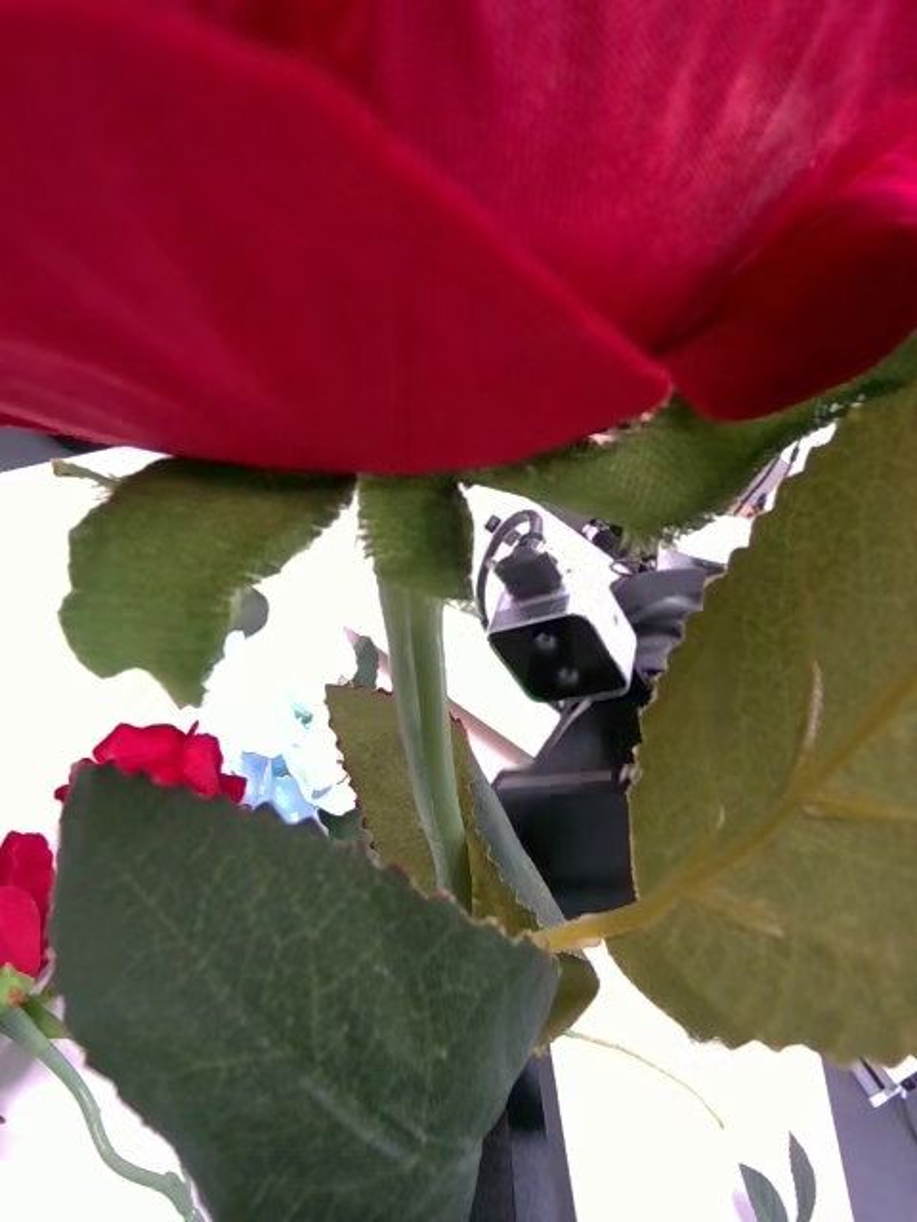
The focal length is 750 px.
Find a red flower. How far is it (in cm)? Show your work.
Pixel: (27, 867)
Edges: (26, 833), (26, 972)
Apparent size = 972 - 833 = 139 px
Real size ≈ 4.8 cm
Distance from the camera = focal length × real size / apparent size = 750 × 4.8 / 139 = 25.9 cm
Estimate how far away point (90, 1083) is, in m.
0.281
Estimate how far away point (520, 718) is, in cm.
63.4
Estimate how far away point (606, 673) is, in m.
0.254
